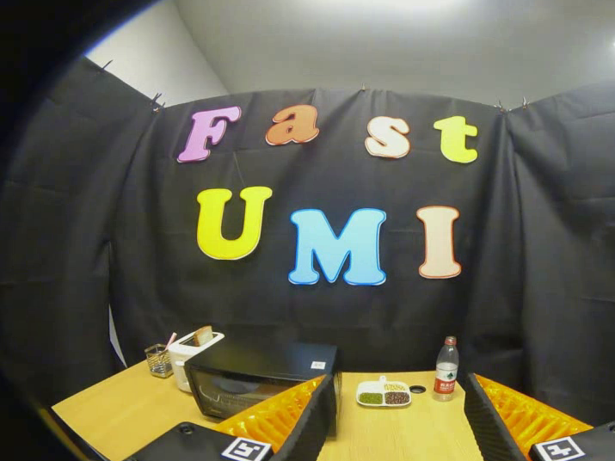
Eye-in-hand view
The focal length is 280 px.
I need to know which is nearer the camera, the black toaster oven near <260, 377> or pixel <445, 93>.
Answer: The closer one is the black toaster oven near <260, 377>.
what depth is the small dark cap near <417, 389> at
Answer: 24.3 inches or so.
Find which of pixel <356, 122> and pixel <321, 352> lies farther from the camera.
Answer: Pixel <356, 122> is the more distant one.
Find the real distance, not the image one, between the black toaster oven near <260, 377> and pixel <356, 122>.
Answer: About 46.1 inches.
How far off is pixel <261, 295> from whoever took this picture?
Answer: 41.5 inches from the camera.
